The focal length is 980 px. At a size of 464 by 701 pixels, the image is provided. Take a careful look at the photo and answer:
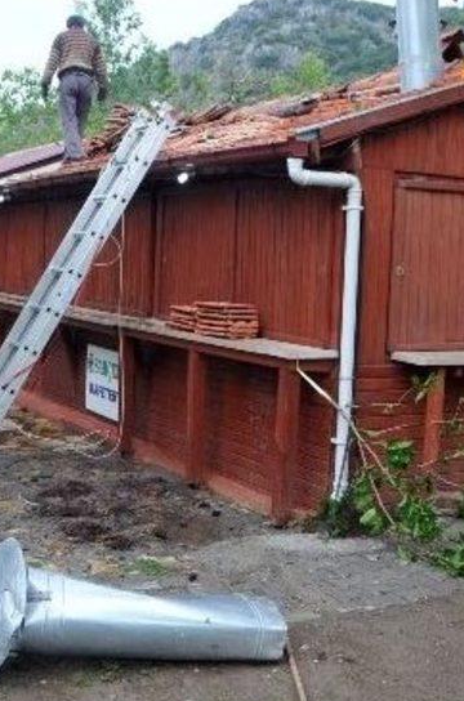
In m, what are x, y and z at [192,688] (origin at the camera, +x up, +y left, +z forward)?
(-1.76, 0.21, 5.09)

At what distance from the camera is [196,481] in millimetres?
9310

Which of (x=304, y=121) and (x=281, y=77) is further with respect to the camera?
(x=281, y=77)

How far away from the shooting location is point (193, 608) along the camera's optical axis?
17.7ft

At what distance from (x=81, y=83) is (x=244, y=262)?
5053mm

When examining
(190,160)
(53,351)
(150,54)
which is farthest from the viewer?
(150,54)

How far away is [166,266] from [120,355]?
1172 millimetres

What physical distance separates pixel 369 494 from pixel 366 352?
1165mm

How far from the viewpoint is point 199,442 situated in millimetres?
9286

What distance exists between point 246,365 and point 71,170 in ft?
13.6

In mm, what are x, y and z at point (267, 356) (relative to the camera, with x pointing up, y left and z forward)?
(-46, -284, 7906)

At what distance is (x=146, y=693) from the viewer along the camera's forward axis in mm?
5004

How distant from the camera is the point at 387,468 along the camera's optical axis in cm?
768

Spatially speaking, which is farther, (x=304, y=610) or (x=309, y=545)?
(x=309, y=545)

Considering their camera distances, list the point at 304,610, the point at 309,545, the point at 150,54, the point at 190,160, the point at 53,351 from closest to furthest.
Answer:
the point at 304,610, the point at 309,545, the point at 190,160, the point at 53,351, the point at 150,54

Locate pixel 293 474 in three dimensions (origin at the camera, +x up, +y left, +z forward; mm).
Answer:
(-1022, -501, 8073)

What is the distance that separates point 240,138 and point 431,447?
3.21 m

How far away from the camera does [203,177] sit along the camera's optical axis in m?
9.44

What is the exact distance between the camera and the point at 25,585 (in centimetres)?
509

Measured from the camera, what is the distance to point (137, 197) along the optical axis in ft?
35.7

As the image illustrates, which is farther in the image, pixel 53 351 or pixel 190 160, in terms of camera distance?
pixel 53 351

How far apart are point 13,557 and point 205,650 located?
1.16m

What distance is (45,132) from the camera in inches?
1664
